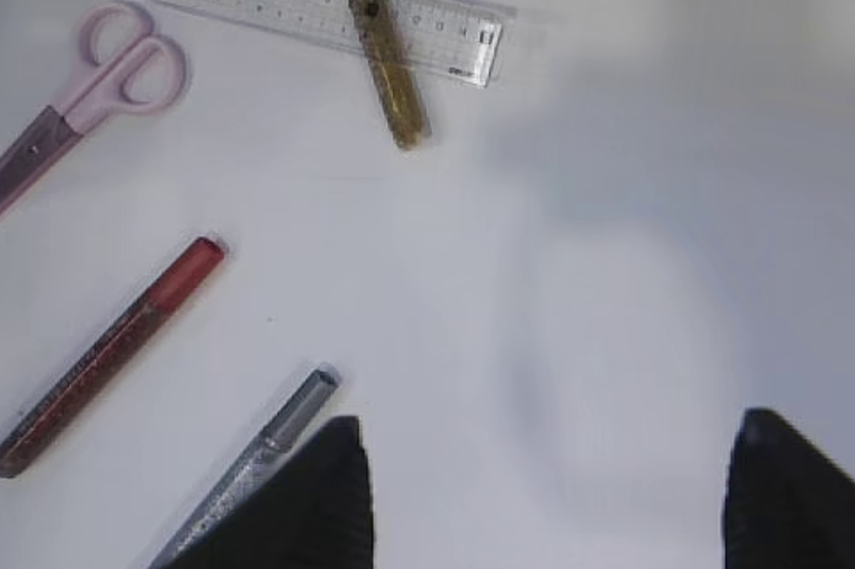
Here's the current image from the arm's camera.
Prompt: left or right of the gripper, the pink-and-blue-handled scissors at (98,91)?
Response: Left

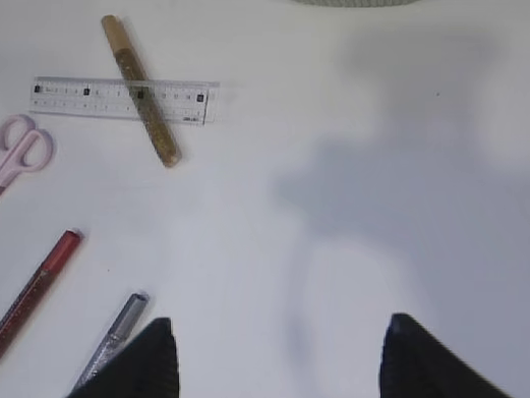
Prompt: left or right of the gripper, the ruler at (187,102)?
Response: Left

